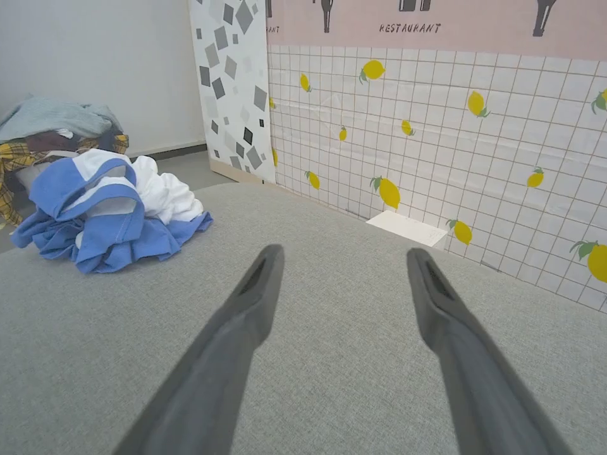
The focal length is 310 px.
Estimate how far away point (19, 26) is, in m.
1.183
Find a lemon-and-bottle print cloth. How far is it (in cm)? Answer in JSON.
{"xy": [12, 157], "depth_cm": 102.1}
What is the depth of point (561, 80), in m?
0.628
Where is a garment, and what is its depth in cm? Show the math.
Position in the image: (88, 226)
Endpoints: (33, 185), (180, 246)
Apparent span = sqrt((180 - 33)^2 + (246 - 185)^2) = 159 px
True span: about 18.5 cm
Depth = focal length * true span / apparent span = 310 * 18.5 / 159 = 36.1 cm
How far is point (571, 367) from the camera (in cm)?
25.2
